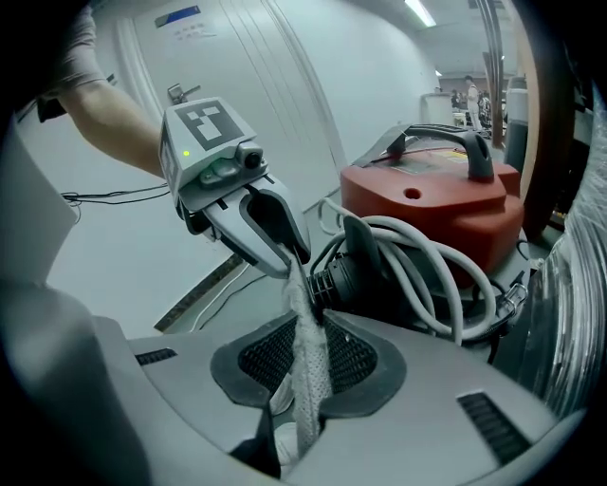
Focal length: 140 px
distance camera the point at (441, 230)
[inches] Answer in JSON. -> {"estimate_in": 3.1}
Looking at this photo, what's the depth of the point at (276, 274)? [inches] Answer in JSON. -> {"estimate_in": 5.2}
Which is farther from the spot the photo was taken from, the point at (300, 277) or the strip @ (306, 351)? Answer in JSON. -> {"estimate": "point at (300, 277)"}
